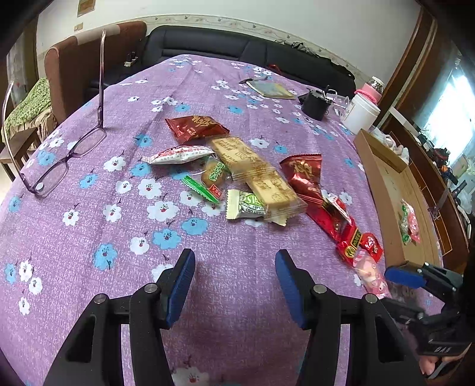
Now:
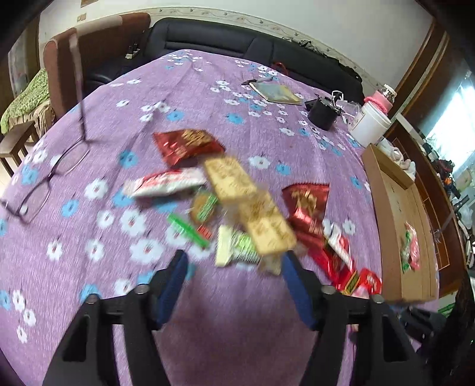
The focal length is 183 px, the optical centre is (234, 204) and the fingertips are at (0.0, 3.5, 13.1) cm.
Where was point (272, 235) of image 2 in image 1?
[275, 190]
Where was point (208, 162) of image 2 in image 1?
[215, 140]
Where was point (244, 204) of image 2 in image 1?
[248, 167]
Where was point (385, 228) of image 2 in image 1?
[382, 203]
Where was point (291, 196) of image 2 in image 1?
[289, 164]
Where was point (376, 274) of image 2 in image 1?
[377, 240]
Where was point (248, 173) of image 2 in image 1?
[250, 149]
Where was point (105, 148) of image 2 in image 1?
[121, 133]
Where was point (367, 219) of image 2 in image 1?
[362, 193]
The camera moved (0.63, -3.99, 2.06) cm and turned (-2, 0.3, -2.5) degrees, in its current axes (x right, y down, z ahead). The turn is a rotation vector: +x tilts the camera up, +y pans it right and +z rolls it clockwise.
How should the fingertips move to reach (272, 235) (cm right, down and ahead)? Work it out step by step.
Same point in image 1: (275, 190)
Lens distortion: small
Corrected for the turn = (275, 190) rotated by (2, -0.3, 2.5) degrees = (275, 185)
Disparity in y = 185 - 235 = -50 px
Pixels from centre = 185 - 204 = -19 px
Depth = (focal length * move down - pixels from centre * move ahead) / disparity = (183 * (-3.99) - (-19) * 2.06) / (-50) = (-730.17 - (-39.14)) / (-50) = -691.03 / (-50) = 13.8 cm
Right of the camera = (x - centre x) * depth / focal length = (272 - 234) * 13.8 / 183 = 2.9 cm
Down from the camera = (y - centre y) * depth / focal length = (235 - 204) * 13.8 / 183 = 2.3 cm
From the fingertips = (right, down, depth) - fingertips = (2.9, 2.3, 13.8) - (0.0, 3.5, 13.1) = (2.9, -1.2, 0.7) cm
Between the fingers? maybe
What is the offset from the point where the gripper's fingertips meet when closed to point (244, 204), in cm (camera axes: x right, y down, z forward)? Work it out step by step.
Same point in image 1: (248, 167)
Lens distortion: small
Corrected for the turn = (248, 167) rotated by (2, -0.3, 2.5) degrees = (249, 161)
Disparity in y = 161 - 204 = -43 px
Pixels from centre = 161 - 204 = -43 px
Depth = (focal length * move down - pixels from centre * move ahead) / disparity = (183 * (-3.99) - (-43) * 2.06) / (-43) = (-730.17 - (-88.58)) / (-43) = -641.59 / (-43) = 14.9 cm
Right of the camera = (x - centre x) * depth / focal length = (244 - 234) * 14.9 / 183 = 0.8 cm
Down from the camera = (y - centre y) * depth / focal length = (204 - 204) * 14.9 / 183 = 0.0 cm
From the fingertips = (right, down, depth) - fingertips = (0.8, 0.0, 14.9) - (0.0, 3.5, 13.1) = (0.8, -3.5, 1.8) cm
Between the fingers? no
